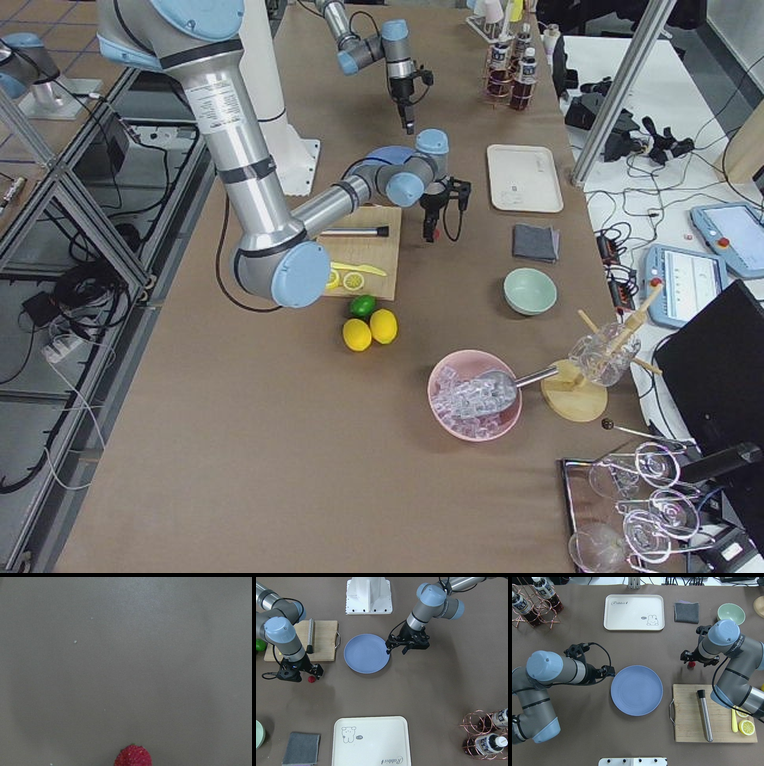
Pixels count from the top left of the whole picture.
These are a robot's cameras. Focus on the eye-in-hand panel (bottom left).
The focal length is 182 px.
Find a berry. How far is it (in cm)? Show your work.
Position in the image: (133, 756)
Edge pixels: (117, 755), (150, 755)
Apparent span = 150 - 117 = 33 px
Physical span ≈ 3.1 cm
Depth = focal length × physical span / apparent span = 182 × 3.1 / 33 = 17.1 cm
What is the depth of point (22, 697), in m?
0.189
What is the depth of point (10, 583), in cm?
20.2
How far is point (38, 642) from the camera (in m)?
0.194
